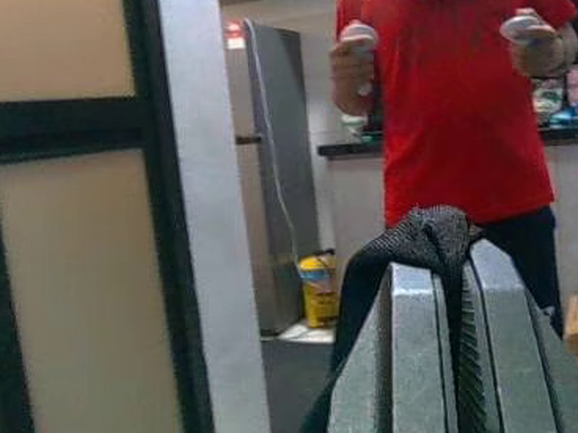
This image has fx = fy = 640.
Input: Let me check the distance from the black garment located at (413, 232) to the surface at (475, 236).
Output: 1.1 centimeters
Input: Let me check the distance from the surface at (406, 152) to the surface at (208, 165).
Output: 40.4 centimeters
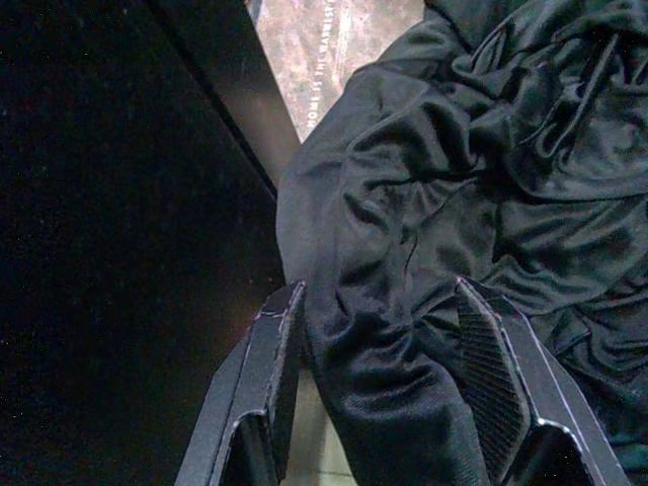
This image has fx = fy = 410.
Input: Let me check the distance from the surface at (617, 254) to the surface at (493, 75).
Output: 11.0 centimeters
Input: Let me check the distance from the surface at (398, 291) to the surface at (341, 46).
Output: 74.2 centimeters
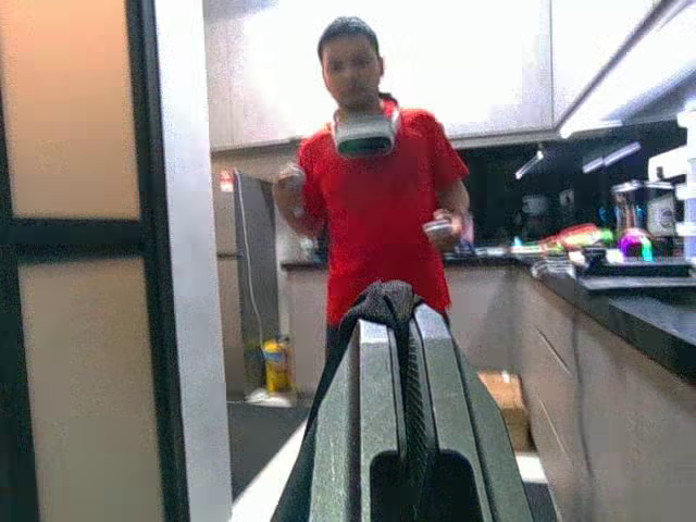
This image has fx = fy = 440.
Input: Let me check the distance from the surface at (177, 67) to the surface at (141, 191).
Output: 35.9 centimeters
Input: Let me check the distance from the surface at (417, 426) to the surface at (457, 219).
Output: 108.1 centimeters
